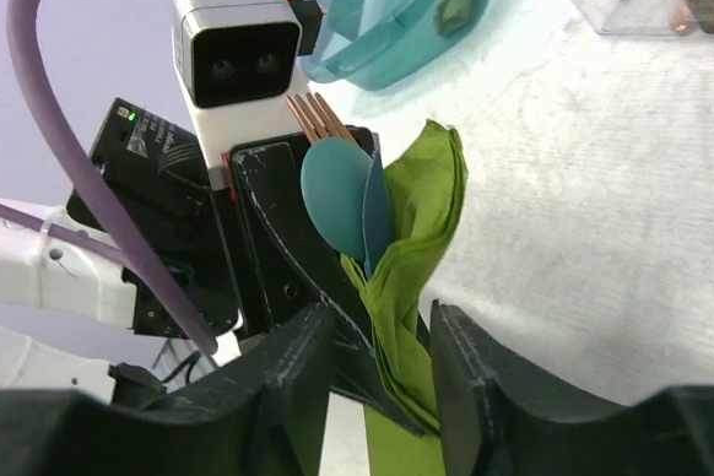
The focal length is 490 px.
Input: If we only count the gripper's forward direction, how far is the copper fork located at 315,115 from the fingertips? Tell me briefly.
Output: Looks like 8.3 cm.
Input: How much more forward travel do the fingers need to be level with the teal spoon located at 334,168? Tell me briefly.
Output: I'd say 4.4 cm.
Input: Is the gripper pointing at the copper fork located at 315,115 tightly enough, meaning within 5 cm?
Output: yes
Input: Which side of the fingers is the teal spoon located at 334,168 on, and how far over? Tell me briefly.
Output: That's 1.4 cm left.
